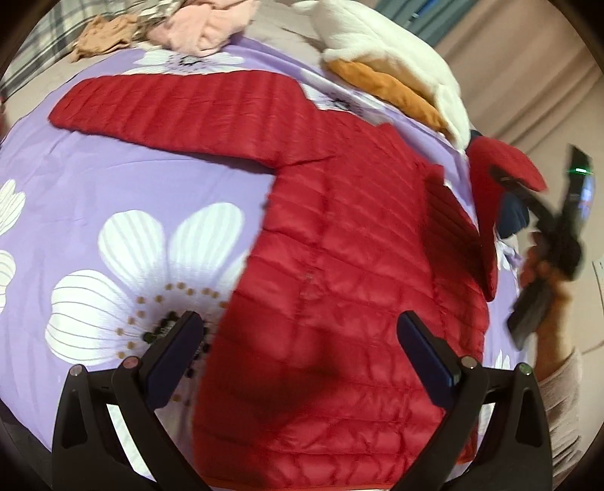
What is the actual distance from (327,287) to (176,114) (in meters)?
0.285

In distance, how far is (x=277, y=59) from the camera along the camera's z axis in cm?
40.8

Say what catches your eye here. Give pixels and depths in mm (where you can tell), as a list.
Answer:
- dark blue garment (512, 219)
- red jacket (340, 302): 242 mm

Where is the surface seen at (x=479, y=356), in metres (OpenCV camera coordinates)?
(0.322, 0.193, 0.288)

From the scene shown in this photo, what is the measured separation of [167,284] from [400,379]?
0.871 ft

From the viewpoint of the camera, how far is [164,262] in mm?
193

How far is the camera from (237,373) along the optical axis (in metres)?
0.170

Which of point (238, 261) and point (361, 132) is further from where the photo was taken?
point (361, 132)

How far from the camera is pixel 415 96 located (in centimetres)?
48.5

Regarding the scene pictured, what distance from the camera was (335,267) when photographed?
0.842 ft

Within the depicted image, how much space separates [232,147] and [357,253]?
19.5 cm

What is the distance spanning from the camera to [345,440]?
16.4cm

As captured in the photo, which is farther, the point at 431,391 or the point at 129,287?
the point at 129,287

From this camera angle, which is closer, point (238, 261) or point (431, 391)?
point (431, 391)

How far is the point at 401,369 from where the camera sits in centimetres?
22.3

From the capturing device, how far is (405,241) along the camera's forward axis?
1.050 ft

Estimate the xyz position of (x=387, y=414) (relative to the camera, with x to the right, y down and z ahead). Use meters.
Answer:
(0.095, 0.180, 0.192)

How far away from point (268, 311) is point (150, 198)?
0.173 meters
